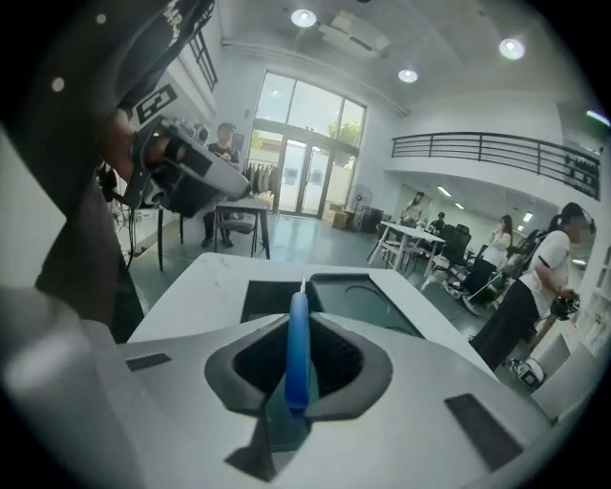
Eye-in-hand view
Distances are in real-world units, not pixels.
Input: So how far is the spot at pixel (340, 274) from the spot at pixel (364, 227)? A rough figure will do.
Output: roughly 4.7 meters
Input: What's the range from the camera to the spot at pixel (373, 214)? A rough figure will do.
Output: Close to 4.5 meters.
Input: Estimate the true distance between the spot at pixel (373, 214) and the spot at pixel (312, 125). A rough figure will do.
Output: About 3.4 meters apart.
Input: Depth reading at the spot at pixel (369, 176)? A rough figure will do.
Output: It's about 4.6 meters away.
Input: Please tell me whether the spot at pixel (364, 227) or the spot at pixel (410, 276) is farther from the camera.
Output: The spot at pixel (364, 227) is further.
